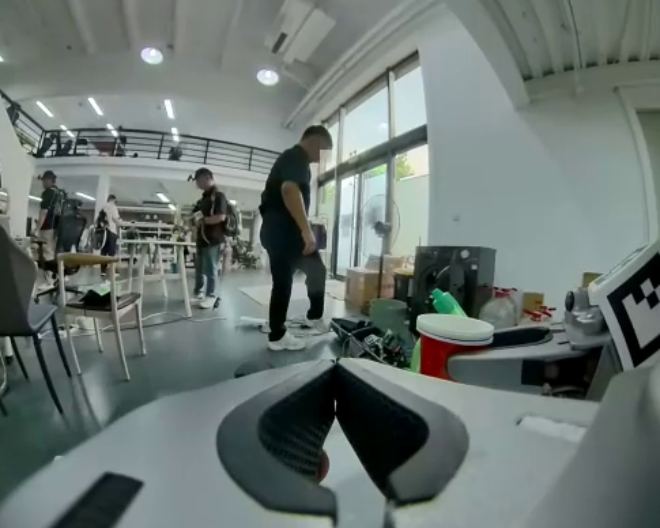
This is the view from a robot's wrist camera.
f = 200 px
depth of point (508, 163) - 1.5 meters
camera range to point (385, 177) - 3.3 meters
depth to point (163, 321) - 1.6 meters
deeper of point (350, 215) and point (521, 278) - point (350, 215)
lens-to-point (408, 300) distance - 2.4 meters
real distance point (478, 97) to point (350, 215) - 3.0 meters
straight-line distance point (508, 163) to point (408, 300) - 1.9 meters
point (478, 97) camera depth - 1.6 meters
